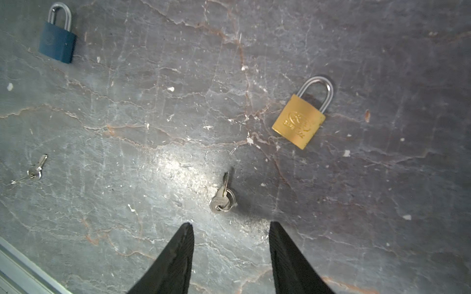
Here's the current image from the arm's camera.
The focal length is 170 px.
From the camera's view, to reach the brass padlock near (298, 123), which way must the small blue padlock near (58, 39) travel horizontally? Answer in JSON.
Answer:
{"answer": "right"}
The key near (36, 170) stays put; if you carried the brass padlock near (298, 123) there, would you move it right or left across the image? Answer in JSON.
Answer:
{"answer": "left"}
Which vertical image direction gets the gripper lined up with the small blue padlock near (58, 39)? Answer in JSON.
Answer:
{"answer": "up"}
